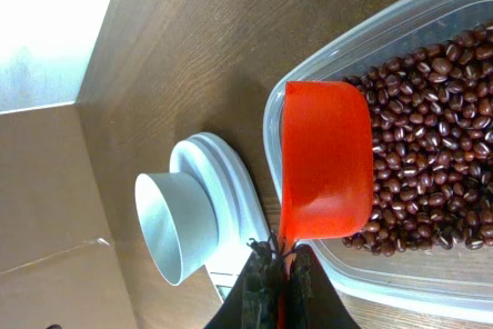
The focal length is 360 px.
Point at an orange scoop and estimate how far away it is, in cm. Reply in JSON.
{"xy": [327, 115], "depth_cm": 11.0}
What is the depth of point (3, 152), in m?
0.955
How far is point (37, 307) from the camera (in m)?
0.922
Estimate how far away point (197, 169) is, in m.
0.376
